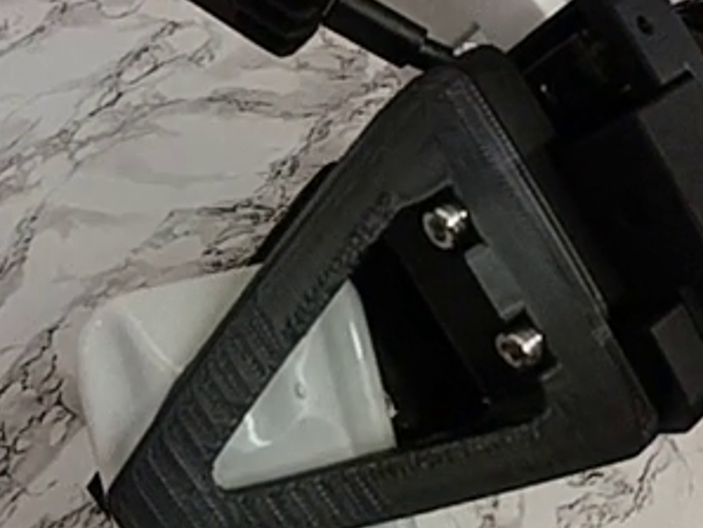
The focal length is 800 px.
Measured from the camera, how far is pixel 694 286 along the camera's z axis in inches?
4.47

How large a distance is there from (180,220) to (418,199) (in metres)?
0.324

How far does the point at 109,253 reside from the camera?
395 mm

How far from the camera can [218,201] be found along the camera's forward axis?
0.435m

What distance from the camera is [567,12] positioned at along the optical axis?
119 mm

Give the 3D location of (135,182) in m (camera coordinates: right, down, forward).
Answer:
(-0.120, -0.046, 0.433)

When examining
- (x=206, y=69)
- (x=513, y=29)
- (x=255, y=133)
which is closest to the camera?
(x=513, y=29)

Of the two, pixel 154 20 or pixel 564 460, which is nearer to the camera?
pixel 564 460

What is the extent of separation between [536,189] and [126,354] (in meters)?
0.066

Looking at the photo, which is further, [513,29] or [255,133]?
[255,133]

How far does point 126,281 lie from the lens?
384mm

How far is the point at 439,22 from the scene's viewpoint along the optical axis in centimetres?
14.7

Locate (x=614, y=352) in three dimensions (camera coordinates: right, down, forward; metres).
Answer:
(0.039, 0.013, 0.114)

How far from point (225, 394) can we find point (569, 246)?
0.054 meters

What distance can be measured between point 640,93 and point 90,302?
1.034ft

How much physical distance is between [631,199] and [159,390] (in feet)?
0.244

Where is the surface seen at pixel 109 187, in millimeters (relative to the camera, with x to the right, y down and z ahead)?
(-133, -44, 427)

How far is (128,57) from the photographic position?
1.690 feet

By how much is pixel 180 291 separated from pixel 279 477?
33mm

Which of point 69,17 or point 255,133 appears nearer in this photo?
point 255,133

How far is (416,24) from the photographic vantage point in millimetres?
147

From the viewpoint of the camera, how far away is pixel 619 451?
0.113 metres

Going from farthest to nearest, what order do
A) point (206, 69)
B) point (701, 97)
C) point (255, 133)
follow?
1. point (206, 69)
2. point (255, 133)
3. point (701, 97)
